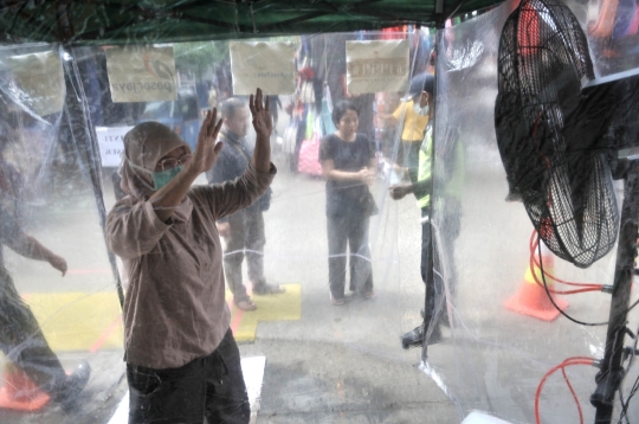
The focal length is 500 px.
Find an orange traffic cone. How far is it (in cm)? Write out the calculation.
Location: (536, 291)
Edge pixels: (534, 316), (544, 246)
Size in the image = √((544 − 534)² + (316 − 246)²) = 71 px
Real size ≈ 52.0 cm
Depth = focal length × real size / size in the image = 500 × 52.0 / 71 = 366.2 cm
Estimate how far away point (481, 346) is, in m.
4.434
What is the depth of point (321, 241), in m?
5.436
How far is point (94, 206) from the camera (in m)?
4.644
